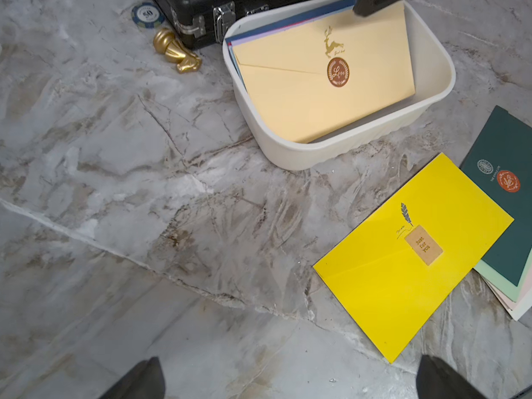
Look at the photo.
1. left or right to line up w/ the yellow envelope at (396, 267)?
Right.
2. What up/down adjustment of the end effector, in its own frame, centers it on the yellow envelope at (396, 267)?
Down: 0.097 meters.
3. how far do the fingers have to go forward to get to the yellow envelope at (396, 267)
0.181 meters.
